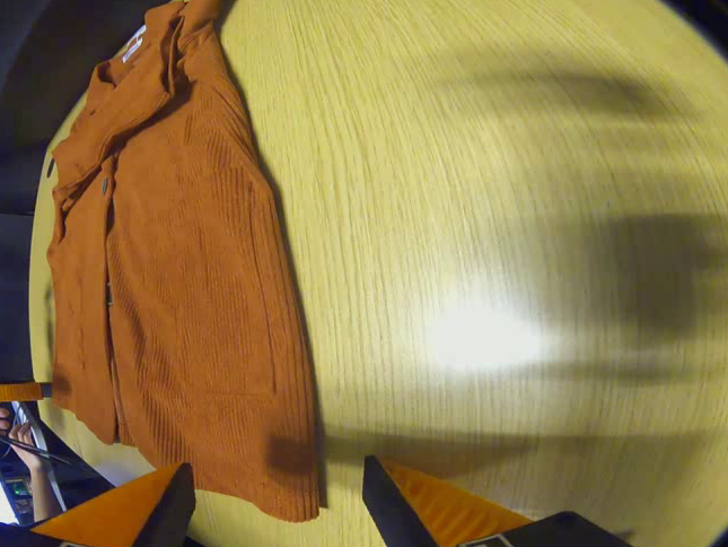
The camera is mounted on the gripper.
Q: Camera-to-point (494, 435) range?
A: 12.2 centimeters
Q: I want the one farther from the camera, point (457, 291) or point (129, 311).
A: point (129, 311)
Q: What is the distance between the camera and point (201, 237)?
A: 21.3 centimeters
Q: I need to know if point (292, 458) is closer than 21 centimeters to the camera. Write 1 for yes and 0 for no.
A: 1
